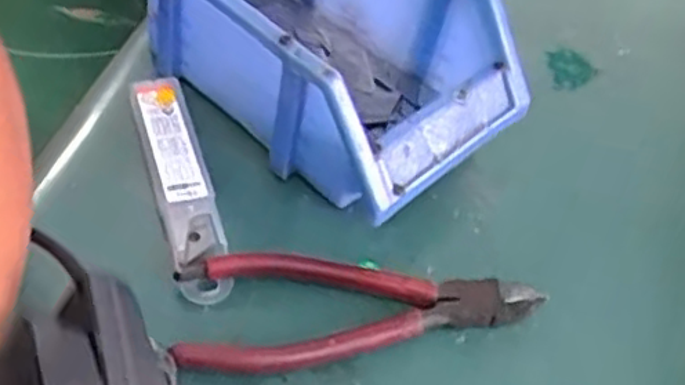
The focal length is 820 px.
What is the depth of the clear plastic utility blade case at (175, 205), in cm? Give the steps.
Edges: (156, 79), (212, 306)
Physical size across the view ≈ 10.8 cm
Apparent size = sqrt((212 - 156)^2 + (306 - 79)^2) = 234 px
Distance from the camera = focal length * physical size / apparent size = 820 * 10.8 / 234 = 37.8 cm
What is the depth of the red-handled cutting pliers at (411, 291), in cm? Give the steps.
Edges: (176, 279), (507, 282)
Physical size across the view ≈ 13.9 cm
Apparent size = sqrt((507 - 176)^2 + (282 - 279)^2) = 331 px
Distance from the camera = focal length * physical size / apparent size = 820 * 13.9 / 331 = 34.4 cm
